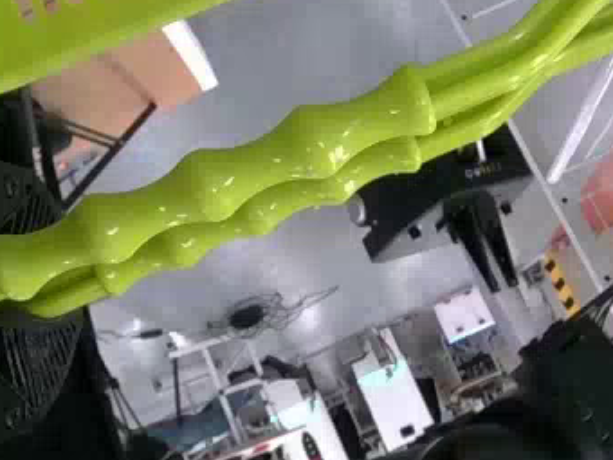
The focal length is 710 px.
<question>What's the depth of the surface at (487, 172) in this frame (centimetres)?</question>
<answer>258.4</answer>
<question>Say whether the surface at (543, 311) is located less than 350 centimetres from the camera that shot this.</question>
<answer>no</answer>
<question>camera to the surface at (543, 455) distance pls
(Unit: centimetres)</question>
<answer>31.3</answer>
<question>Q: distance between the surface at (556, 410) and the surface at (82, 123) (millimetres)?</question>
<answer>1459</answer>
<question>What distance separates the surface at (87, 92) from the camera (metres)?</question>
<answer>1.537</answer>
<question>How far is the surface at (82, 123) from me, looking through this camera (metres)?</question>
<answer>1.615</answer>
